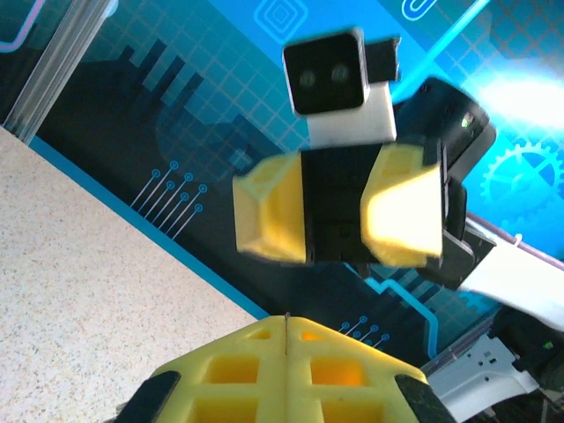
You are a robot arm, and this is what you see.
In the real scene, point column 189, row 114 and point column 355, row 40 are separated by 0.536 m, point to point.
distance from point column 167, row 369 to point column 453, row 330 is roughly 0.863 m
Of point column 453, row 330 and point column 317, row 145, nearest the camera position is point column 317, row 145.
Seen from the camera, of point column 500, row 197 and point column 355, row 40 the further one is point column 500, row 197.
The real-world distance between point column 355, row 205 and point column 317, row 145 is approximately 0.046 m.
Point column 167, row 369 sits 0.065 m from the camera.
